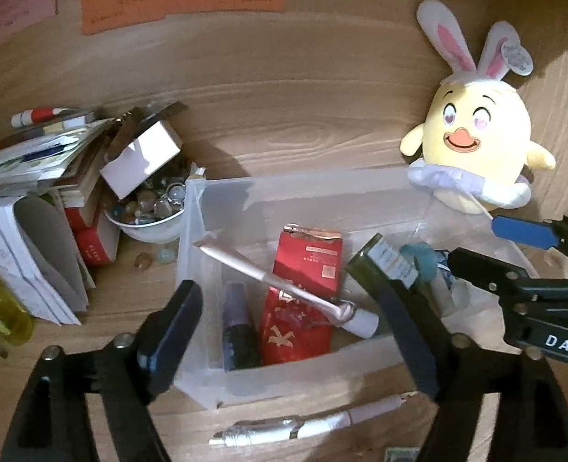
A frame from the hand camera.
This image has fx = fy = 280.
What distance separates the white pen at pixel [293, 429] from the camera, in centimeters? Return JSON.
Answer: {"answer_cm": 15}
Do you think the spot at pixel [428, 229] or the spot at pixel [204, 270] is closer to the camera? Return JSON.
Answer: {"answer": "spot at pixel [204, 270]"}
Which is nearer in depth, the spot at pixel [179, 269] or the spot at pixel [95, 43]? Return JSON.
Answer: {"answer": "spot at pixel [179, 269]"}
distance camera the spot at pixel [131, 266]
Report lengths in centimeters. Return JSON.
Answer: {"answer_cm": 25}
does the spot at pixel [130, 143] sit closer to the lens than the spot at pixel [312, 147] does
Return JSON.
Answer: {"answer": true}
